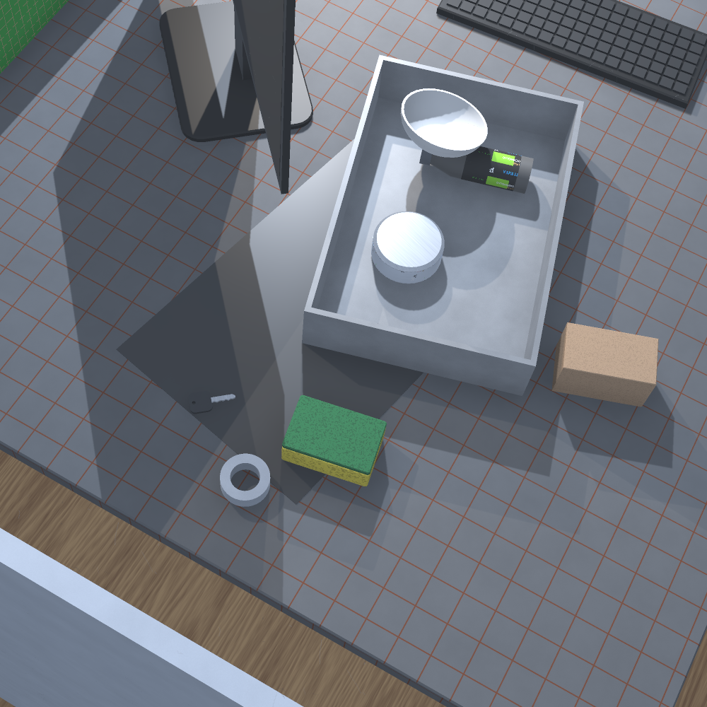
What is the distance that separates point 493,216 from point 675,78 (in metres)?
0.341

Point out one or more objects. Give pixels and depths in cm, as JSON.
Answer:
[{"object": "sponge", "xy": [333, 440], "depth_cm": 127.9}, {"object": "key", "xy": [205, 401], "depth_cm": 133.0}]

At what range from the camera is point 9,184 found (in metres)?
1.450

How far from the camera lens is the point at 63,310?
137.6cm

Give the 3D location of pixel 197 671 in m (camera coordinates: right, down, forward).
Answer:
(-0.106, 0.215, 0.809)

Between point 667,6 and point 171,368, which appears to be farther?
point 667,6

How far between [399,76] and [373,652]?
28.10 inches

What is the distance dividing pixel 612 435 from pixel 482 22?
607mm

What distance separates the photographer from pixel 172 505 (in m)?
1.276

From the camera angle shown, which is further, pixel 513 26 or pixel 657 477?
pixel 513 26

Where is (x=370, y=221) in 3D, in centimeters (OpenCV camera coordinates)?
(2.1, -16.1, 145.7)

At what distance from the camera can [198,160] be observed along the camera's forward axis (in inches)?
58.52

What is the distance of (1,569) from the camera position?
859 mm

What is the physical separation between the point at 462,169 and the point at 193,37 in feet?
1.326

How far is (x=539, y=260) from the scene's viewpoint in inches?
57.02

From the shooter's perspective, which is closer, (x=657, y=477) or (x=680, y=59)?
(x=657, y=477)

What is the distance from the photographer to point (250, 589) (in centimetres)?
125.0

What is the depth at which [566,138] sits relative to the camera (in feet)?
4.975
